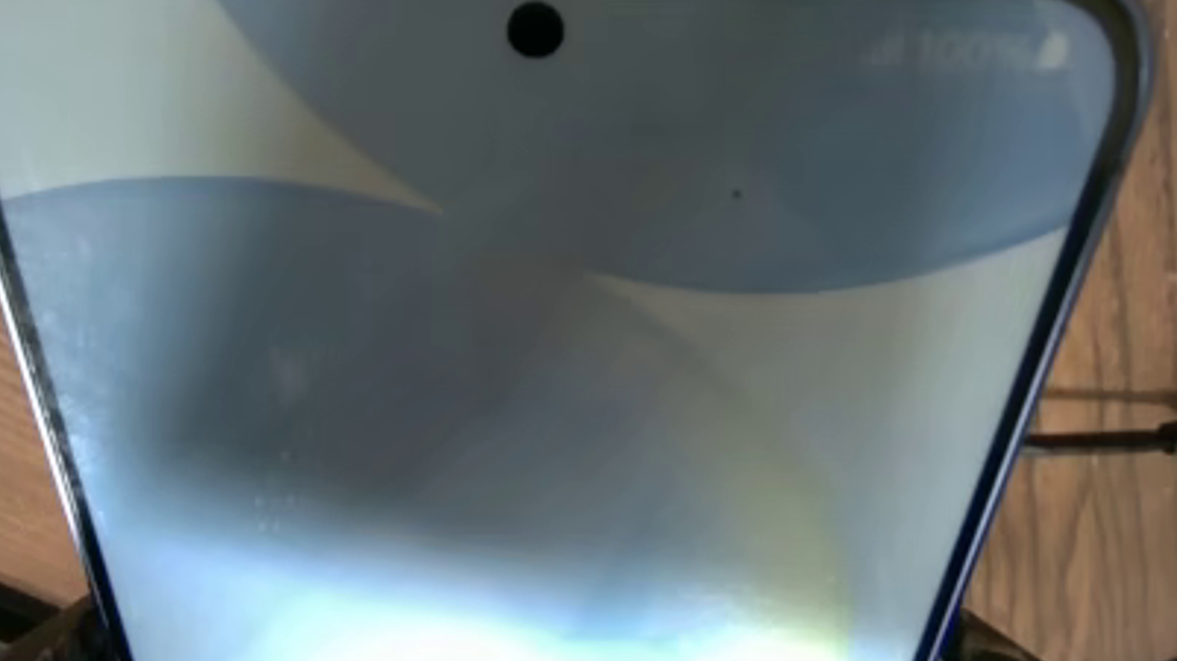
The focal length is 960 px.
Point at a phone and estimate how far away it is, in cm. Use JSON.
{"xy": [541, 236], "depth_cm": 6.5}
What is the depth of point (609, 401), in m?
0.071
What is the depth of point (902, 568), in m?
0.079
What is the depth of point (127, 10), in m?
0.060
